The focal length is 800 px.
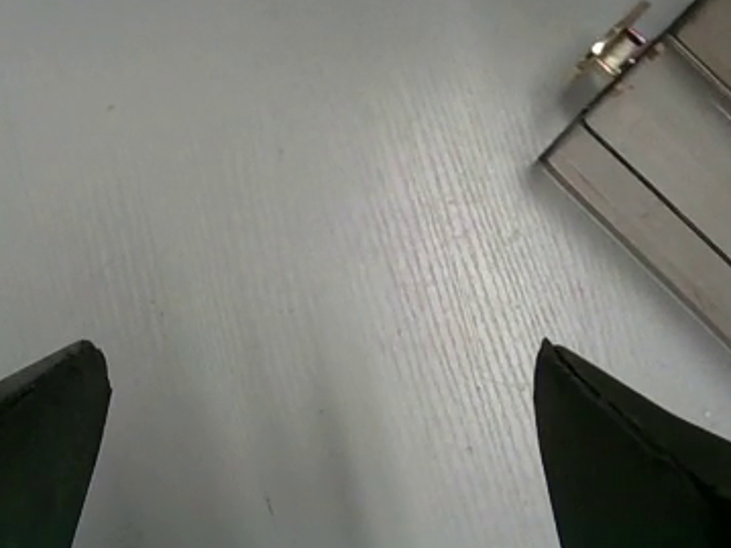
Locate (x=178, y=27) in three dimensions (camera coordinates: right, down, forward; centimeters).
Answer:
(-7.8, -10.2, 32.9)

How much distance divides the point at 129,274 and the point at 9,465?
0.215m

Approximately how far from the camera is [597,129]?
329mm

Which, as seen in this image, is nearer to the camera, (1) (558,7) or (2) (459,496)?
(2) (459,496)

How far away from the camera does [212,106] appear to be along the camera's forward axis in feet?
1.069

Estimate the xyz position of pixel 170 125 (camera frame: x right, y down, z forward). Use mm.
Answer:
(-80, -61, 324)

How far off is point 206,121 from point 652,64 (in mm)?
186

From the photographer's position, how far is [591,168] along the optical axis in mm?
327

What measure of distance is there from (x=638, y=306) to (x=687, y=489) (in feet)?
0.812

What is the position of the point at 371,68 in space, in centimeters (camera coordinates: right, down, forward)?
(0.2, -8.5, 32.9)

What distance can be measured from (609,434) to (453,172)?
8.86 inches

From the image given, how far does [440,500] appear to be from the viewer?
31.1cm

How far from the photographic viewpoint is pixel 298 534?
0.308 m

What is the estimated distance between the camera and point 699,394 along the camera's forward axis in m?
0.318

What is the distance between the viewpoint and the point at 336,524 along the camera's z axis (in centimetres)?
30.8

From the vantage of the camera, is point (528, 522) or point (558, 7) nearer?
point (528, 522)

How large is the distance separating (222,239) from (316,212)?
3.9 centimetres

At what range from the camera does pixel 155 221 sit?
12.59 inches

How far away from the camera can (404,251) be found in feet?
1.053

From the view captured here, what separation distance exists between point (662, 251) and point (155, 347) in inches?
8.15
